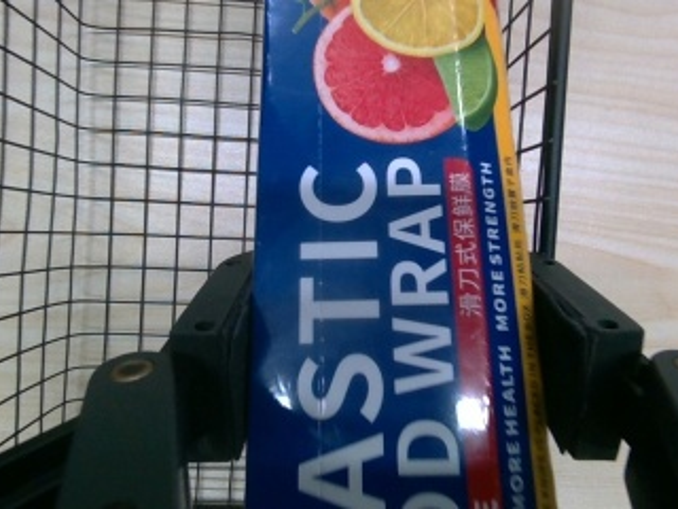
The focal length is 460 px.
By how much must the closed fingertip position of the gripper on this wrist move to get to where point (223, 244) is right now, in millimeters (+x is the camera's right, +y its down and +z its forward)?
(-55, -11, 67)

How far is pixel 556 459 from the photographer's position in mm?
192

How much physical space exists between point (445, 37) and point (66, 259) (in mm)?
159

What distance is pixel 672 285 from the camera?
192 mm

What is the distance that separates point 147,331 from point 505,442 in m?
0.148

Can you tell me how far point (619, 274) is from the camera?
0.191 m

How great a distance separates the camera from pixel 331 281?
0.248ft

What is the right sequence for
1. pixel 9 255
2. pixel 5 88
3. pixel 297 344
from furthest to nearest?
pixel 9 255
pixel 5 88
pixel 297 344

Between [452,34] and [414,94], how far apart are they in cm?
1.4

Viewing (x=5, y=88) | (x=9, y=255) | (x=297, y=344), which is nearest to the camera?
(x=297, y=344)

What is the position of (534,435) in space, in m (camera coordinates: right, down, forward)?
(0.030, 0.028, 0.071)

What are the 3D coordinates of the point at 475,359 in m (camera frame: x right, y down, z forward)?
(0.022, 0.017, 0.073)

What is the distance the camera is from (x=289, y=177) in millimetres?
80

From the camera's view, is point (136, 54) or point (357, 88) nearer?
point (357, 88)

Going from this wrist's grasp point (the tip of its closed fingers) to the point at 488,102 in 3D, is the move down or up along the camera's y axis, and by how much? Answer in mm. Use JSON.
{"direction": "up", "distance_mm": 35}

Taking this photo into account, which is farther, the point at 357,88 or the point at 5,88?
the point at 5,88

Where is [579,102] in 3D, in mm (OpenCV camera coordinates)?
(99, -62, 187)

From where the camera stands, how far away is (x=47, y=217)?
17.3cm

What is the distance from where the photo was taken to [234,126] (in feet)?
0.585

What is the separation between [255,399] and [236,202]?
118mm

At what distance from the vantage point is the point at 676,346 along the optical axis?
0.635 ft

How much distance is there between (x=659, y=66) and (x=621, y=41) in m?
0.019

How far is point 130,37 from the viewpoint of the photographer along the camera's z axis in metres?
0.175

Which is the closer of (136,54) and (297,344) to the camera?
(297,344)

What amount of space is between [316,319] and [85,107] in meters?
0.151

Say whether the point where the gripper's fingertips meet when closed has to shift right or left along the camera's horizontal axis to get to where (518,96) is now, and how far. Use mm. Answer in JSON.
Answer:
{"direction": "right", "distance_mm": 63}

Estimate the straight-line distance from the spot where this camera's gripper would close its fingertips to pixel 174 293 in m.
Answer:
0.100
